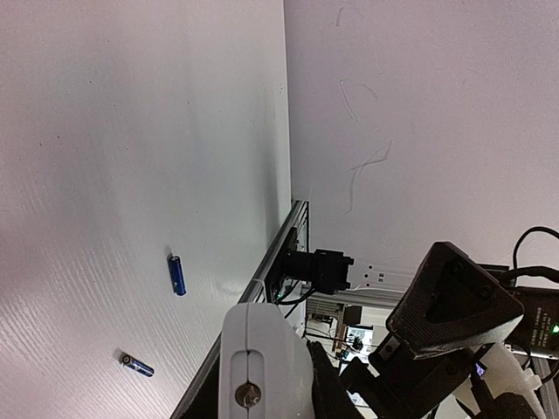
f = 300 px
what depth is the spot at <524, 168> at
Report lengths in m. Round it. Answer in JSON.
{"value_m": 0.52}
What depth does the camera see the spot at <145, 195> at? Report lengths in m. Round it. Answer in JSON.
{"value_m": 0.24}
what is distance of the spot at <395, 70> to the camera
Report lengths in m. Round it. Answer in JSON.
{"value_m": 0.54}
From the camera, how far is the spot at <248, 24>? Report lengths in m. Round it. Answer in JSON.
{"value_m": 0.38}
